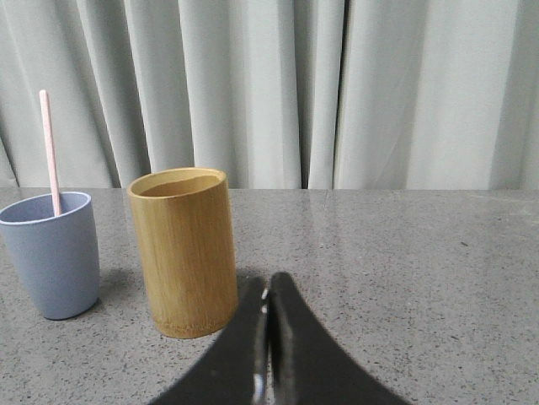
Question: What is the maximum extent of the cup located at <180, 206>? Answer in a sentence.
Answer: That's around 0.148 m.

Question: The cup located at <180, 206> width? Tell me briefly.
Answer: roughly 0.075 m

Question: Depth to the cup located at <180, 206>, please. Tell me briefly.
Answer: Estimated at 0.311 m.

